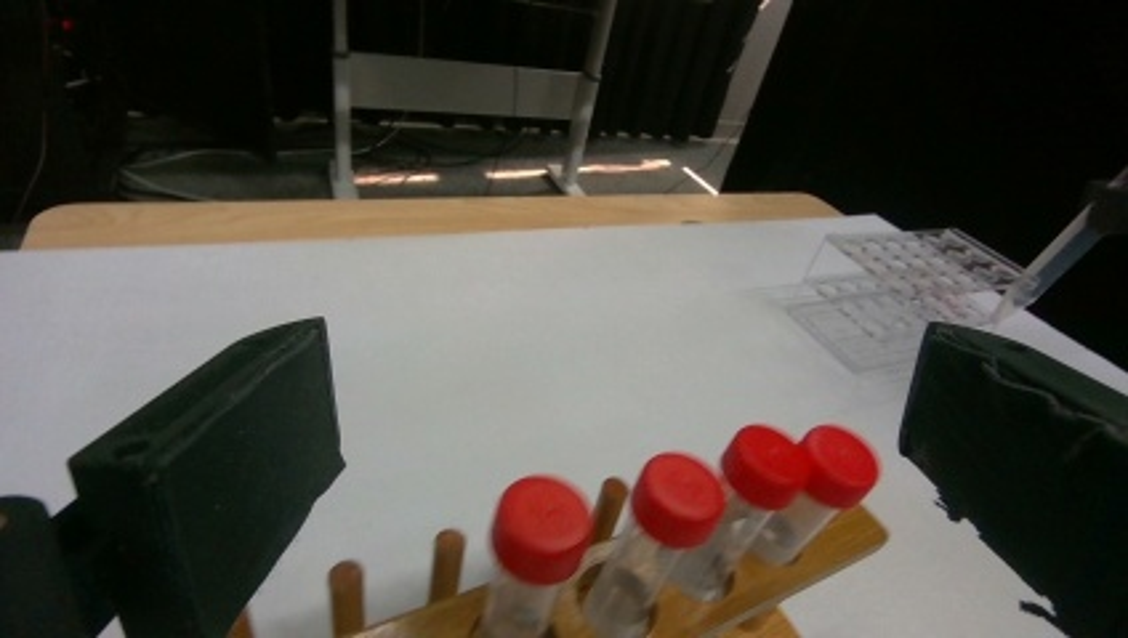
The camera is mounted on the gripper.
Depth to the wooden tube rack, please. Answer in centimeters. Round it. Leave out the unit. 17
Give me the width of the red cap at [674, 498], please. Answer in centimeters. Round it. Leave out the unit. 2
The red cap at [674, 498] — depth (centimeters)? Round it. Leave out the unit. 13
